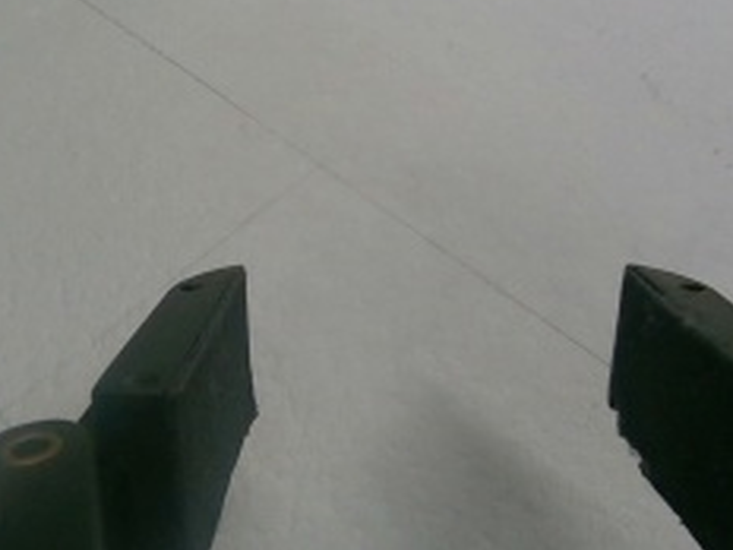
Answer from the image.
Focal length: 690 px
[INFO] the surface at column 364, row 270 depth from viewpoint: 0.161 meters
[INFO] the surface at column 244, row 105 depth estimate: 0.191 meters
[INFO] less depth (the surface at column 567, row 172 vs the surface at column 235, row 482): The surface at column 235, row 482
